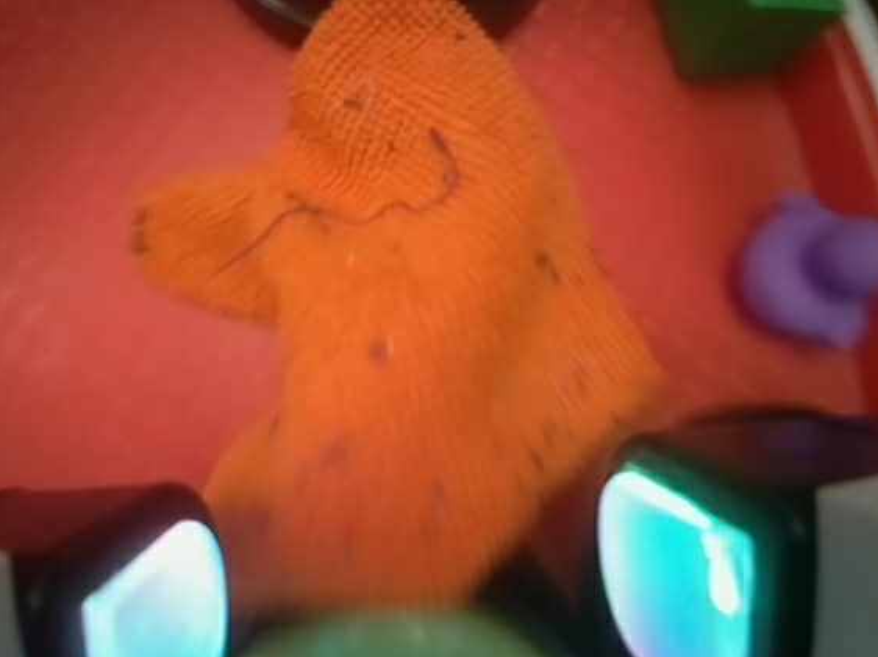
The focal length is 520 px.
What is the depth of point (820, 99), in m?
0.123
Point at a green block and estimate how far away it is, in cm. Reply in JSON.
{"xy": [735, 2], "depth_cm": 10.6}
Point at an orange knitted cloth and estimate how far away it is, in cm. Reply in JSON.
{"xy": [413, 339], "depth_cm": 7.3}
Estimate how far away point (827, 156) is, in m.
0.124
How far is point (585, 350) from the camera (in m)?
0.101
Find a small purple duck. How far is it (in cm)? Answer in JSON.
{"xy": [820, 269], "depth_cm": 10.7}
